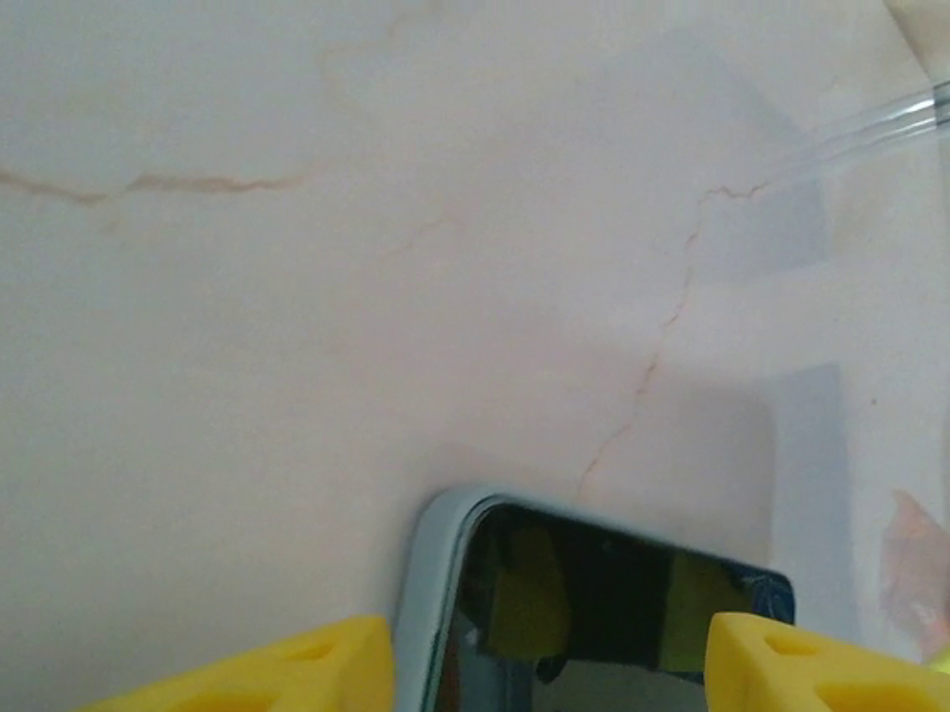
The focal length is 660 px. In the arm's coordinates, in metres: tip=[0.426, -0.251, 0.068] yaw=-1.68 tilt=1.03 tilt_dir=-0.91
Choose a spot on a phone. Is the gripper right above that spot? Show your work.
Phone: pixel (549, 637)
Where the gripper would land: (360, 620)
Error right in the image: about 0.040 m
Error up in the image: about -0.007 m
Image right, in the arm's axes = (cos(yaw), sin(yaw)) = (cos(-1.68), sin(-1.68)) = (-0.109, -0.994)
Image up, in the arm's axes = (-sin(yaw), cos(yaw)) = (0.994, -0.109)
Move = error right * image right + error up * image up = 0.040 * (-0.109, -0.994) + (-0.007) * (0.994, -0.109) = (-0.011, -0.039) m
Goal = tip + move = (0.426, -0.251) + (-0.011, -0.039) = (0.415, -0.290) m
Length of the move = sqrt((-0.011)^2 + (-0.039)^2) = 0.041 m
Lined up (within 0.02 m)? 0.041 >= 0.02, so no
